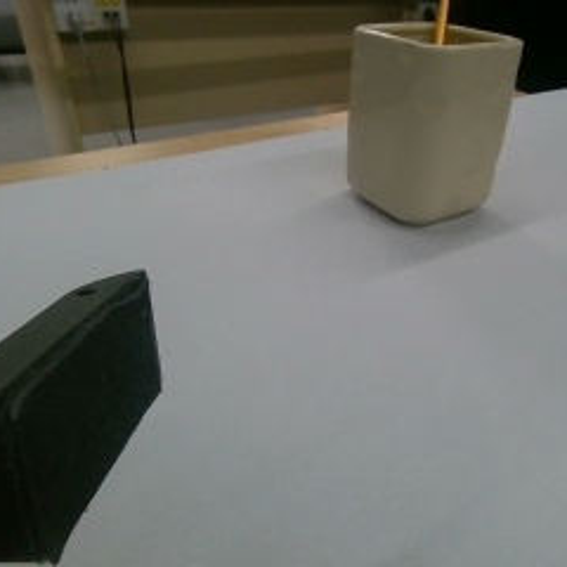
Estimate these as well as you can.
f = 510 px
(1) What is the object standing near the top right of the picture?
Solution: It is a squarish cup-like container with rounded corners.
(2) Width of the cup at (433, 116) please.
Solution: Probably around 9.5 cm.
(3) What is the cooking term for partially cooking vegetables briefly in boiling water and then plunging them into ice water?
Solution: Blanching
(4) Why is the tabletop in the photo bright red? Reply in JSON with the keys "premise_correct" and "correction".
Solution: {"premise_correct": false, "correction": "The tabletop surface is pale grey or white, not bright red."}
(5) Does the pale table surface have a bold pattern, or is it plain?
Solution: The table surface is plain, with only soft shadows on it.
